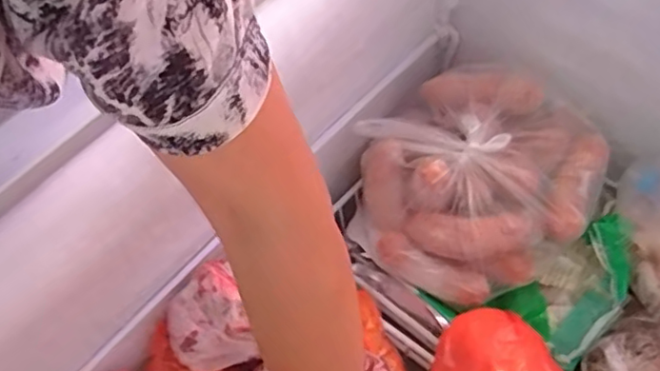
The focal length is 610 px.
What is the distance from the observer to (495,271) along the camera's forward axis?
1.882 ft

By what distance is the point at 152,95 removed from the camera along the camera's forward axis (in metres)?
0.218

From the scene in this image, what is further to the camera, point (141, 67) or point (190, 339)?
point (190, 339)

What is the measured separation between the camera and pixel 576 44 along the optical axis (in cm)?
57.7

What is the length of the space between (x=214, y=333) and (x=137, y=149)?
19.4 cm

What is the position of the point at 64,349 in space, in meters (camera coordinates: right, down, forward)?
(-0.195, 0.121, 0.453)

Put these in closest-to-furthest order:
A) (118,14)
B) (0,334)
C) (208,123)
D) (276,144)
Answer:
(118,14) < (208,123) < (276,144) < (0,334)

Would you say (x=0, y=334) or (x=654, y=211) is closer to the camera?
(x=0, y=334)

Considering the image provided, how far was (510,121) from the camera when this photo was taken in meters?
0.612

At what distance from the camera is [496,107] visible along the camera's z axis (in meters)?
0.615

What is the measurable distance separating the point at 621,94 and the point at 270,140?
44.4cm

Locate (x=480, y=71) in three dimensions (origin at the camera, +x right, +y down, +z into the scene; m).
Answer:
(0.157, -0.119, 0.630)

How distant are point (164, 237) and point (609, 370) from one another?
1.349 ft

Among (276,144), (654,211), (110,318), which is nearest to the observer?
(276,144)

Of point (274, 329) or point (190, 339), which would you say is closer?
point (274, 329)

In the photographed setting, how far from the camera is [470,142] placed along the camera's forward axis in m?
0.586

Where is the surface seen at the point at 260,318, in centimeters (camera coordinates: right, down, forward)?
(-3.8, 7.2, 33.0)

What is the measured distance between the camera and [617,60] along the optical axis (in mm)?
556

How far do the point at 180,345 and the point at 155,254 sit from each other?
0.326 feet

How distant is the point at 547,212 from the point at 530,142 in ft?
0.275

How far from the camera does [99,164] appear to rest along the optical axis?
372 mm

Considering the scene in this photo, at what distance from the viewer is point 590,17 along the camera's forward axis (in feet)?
1.777

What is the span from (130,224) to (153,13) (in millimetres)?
224
